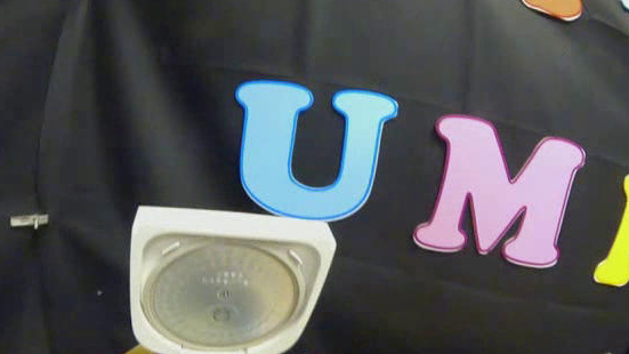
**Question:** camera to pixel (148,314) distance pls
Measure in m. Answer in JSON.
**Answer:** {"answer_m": 0.394}

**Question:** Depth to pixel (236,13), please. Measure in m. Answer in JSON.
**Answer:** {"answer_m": 0.744}

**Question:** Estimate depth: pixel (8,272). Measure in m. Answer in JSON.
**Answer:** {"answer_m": 0.630}

